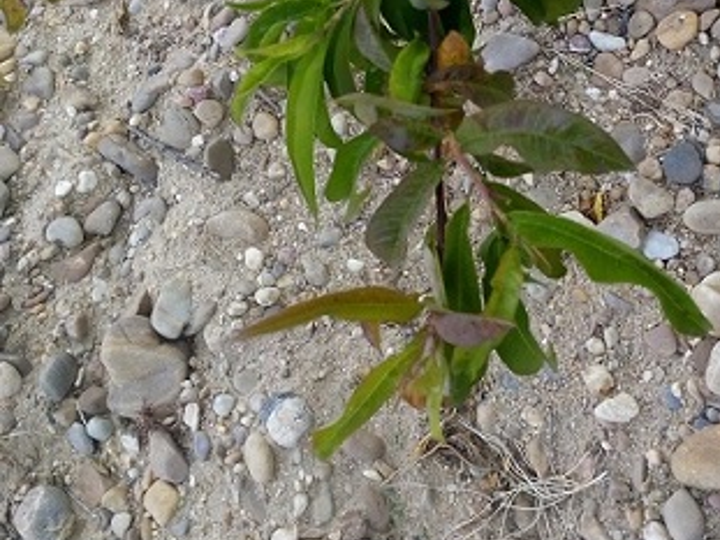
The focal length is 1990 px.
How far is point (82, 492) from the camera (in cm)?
167.9
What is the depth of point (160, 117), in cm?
181.1
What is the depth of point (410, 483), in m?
1.59
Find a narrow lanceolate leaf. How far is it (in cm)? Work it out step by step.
Position in the image: (612, 265)
Edges: (512, 214), (709, 325)
Apparent span = √((709 − 512)² + (325 − 214)²) = 226 px
True span ≈ 11.4 cm
Depth = focal length × true span ÷ apparent span = 1990 × 11.4 ÷ 226 = 100.4 cm
